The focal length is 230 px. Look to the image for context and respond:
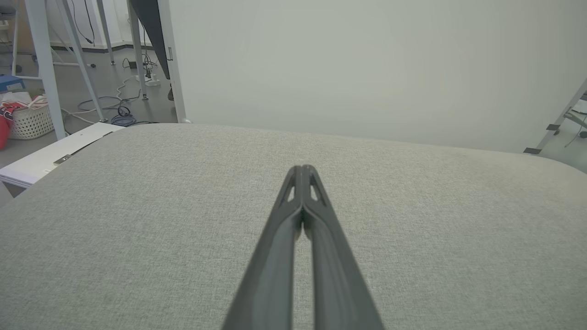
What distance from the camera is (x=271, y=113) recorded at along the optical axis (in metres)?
0.69

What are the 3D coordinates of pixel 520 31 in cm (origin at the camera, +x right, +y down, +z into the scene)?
(58.1, -31.9, 53.1)

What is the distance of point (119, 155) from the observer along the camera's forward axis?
343 millimetres

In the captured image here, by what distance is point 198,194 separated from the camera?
0.28m

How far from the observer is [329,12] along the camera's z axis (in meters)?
0.54

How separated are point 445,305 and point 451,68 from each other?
61.9cm

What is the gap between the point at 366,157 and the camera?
390mm

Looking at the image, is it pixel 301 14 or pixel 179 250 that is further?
pixel 301 14

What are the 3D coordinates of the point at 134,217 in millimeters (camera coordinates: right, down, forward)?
(-176, 67, 244)

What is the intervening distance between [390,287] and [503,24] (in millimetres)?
705

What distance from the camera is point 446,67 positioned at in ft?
1.93

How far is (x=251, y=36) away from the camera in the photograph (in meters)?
0.57

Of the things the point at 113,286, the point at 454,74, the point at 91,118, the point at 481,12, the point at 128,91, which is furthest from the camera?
the point at 128,91

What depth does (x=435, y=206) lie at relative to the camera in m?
0.30

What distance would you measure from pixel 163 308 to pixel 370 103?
65.1 centimetres

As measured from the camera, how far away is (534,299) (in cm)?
20.3

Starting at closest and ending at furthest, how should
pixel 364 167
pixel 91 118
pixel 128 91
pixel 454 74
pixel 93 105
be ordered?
pixel 364 167, pixel 454 74, pixel 91 118, pixel 93 105, pixel 128 91

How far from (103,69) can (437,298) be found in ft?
8.72

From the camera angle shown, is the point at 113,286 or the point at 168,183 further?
the point at 168,183

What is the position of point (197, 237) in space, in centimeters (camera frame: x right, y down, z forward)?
(-9.9, 8.3, 23.0)

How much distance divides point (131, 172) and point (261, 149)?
191 mm

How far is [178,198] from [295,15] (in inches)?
19.83

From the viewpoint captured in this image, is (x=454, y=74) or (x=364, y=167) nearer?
(x=364, y=167)
